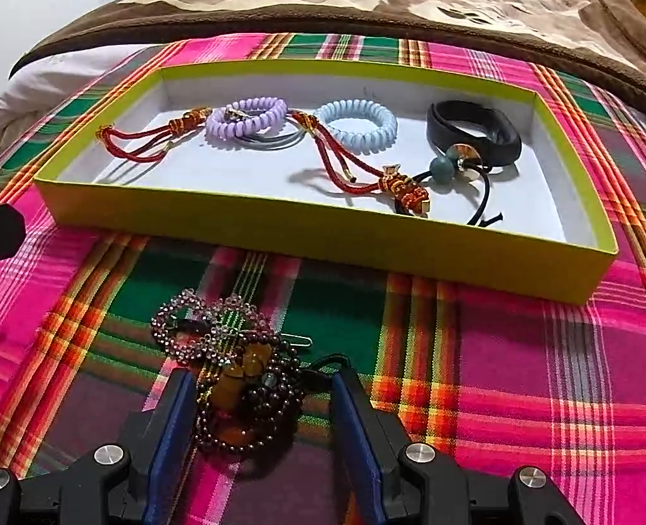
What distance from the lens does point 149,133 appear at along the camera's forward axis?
8.42 inches

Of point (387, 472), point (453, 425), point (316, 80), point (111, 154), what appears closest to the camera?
point (387, 472)

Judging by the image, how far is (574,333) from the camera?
5.43 inches

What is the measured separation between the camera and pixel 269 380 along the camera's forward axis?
10.8 cm

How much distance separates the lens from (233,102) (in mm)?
264

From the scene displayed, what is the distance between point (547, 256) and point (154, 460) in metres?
0.142

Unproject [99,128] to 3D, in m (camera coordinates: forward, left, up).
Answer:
(0.195, 0.130, 0.083)

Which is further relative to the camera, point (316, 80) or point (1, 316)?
point (316, 80)

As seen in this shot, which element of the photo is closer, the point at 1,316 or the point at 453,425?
the point at 453,425

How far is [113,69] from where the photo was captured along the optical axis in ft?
1.181

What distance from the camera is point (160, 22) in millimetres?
523

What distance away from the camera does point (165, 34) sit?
0.525 metres

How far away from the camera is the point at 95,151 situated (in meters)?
0.207

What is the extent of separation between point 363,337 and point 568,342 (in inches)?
3.47

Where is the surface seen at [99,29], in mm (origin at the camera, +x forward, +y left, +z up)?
(537, 389, 443)

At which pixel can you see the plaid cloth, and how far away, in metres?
(548, 396), 0.121 metres

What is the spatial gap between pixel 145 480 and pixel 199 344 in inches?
2.80

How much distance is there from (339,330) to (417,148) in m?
0.128
